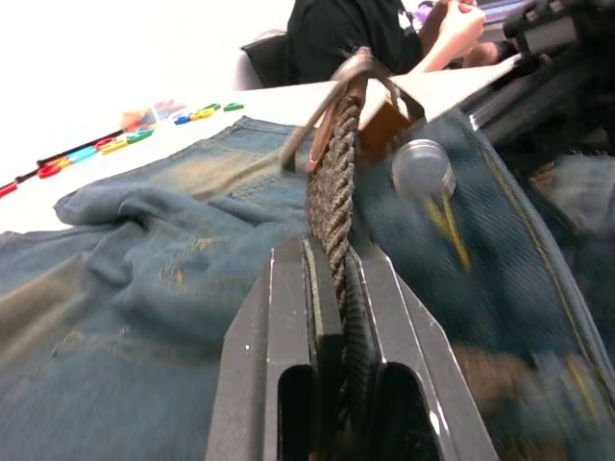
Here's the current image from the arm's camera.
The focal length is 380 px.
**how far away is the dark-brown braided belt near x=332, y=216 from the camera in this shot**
roughly 0.085 metres

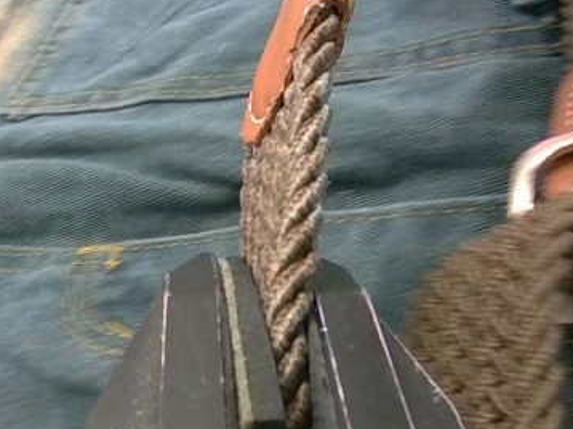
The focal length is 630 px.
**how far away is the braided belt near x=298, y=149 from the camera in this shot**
roughly 0.079 metres

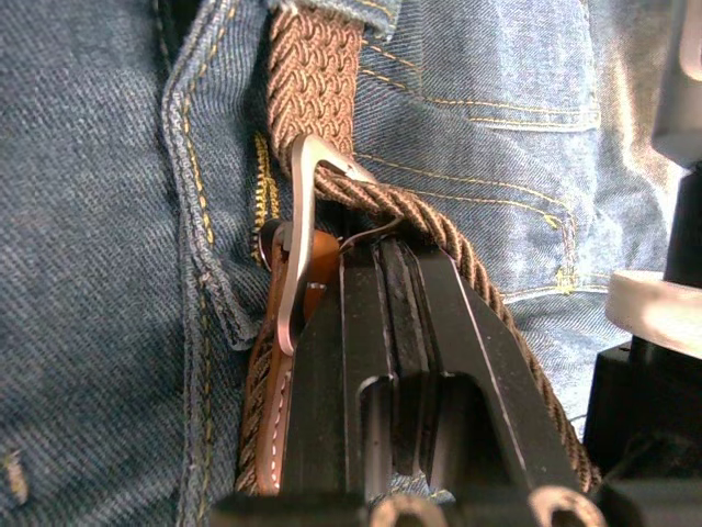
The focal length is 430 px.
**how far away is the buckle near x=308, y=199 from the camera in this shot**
roughly 0.087 metres

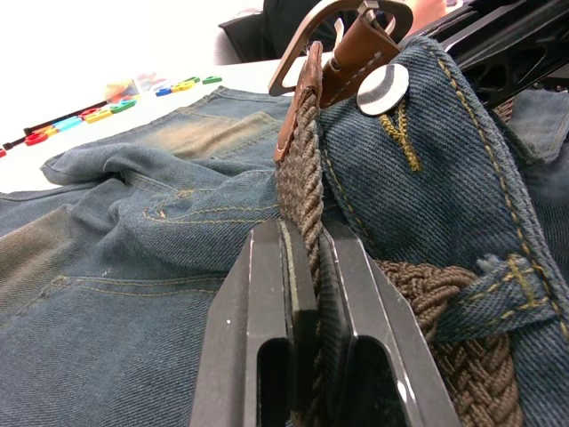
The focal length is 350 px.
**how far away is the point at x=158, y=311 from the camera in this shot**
roughly 0.170 metres

